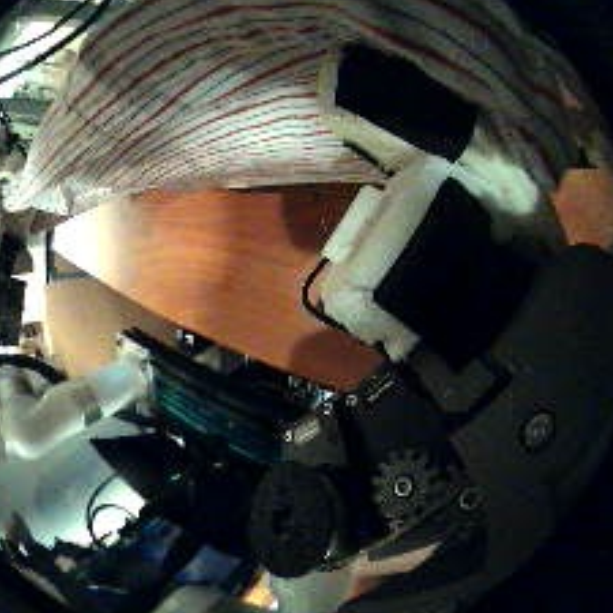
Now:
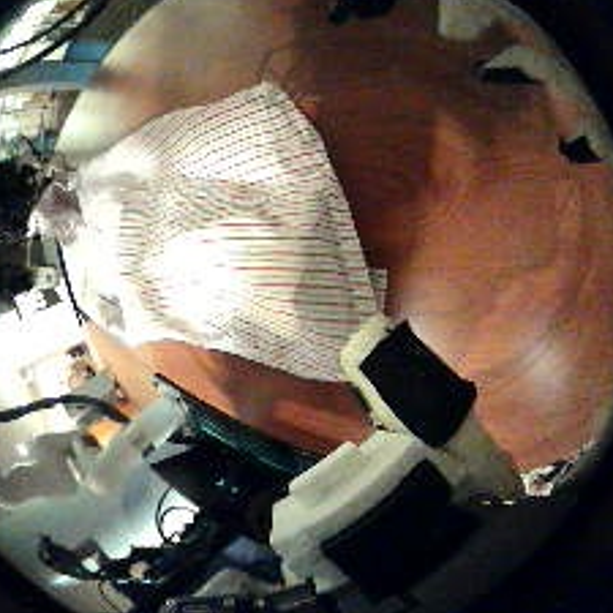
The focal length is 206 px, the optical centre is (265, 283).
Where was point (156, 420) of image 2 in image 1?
[110, 384]
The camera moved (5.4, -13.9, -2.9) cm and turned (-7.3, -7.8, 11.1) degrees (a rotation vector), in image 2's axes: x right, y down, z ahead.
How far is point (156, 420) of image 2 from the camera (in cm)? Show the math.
Same point in image 1: (110, 384)
Lens distortion: too large to triangulate
Depth by eye ≈ 41.0 cm
